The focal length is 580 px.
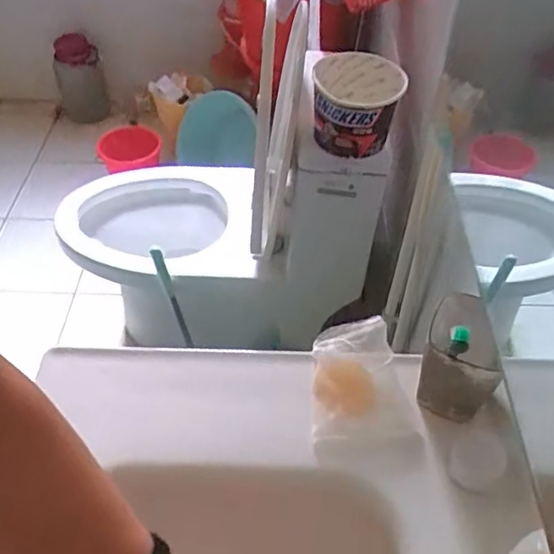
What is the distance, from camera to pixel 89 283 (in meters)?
1.680

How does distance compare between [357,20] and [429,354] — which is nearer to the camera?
[429,354]

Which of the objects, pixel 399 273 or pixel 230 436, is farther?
pixel 399 273

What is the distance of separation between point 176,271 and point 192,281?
0.041 m

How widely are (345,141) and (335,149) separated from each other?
0.027 meters

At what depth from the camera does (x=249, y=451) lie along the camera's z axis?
535 millimetres

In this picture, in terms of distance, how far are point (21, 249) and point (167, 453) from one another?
1616 mm

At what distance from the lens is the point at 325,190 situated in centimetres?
103.5

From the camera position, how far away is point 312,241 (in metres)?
1.142

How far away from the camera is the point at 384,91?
0.976 metres

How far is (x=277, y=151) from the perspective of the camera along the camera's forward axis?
4.370ft

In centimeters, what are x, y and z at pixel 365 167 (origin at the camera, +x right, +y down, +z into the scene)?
(14.8, -18.3, 97.9)

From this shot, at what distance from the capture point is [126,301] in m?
1.627

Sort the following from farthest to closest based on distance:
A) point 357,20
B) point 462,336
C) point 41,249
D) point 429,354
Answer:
point 41,249 → point 357,20 → point 429,354 → point 462,336

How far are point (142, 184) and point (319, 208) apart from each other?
528mm

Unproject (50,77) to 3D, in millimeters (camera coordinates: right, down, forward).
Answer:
(-807, -710, 2078)

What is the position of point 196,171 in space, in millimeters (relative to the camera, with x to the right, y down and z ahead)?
(-192, -250, 1390)

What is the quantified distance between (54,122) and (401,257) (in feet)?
4.716

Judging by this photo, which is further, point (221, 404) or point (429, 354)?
point (221, 404)

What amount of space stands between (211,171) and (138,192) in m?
0.191

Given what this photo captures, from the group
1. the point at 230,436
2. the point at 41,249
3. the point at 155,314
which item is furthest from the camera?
the point at 41,249

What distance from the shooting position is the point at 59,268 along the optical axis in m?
1.908

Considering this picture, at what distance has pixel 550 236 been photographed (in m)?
1.422
